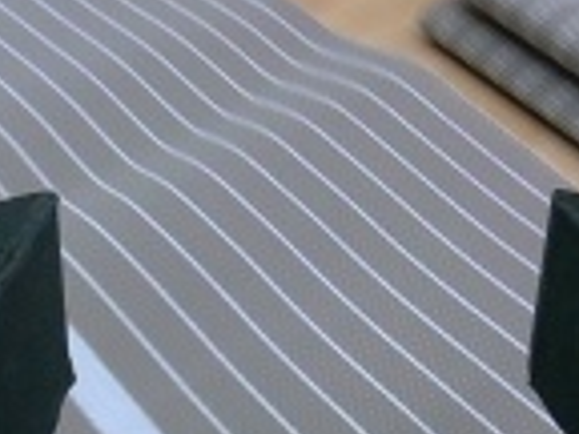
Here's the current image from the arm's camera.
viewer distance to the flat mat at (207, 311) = 9in
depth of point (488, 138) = 12in
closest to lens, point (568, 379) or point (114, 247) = point (568, 379)
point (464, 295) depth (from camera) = 10in
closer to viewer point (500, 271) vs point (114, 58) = point (500, 271)
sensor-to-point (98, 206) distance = 10in
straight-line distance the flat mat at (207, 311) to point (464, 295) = 3in
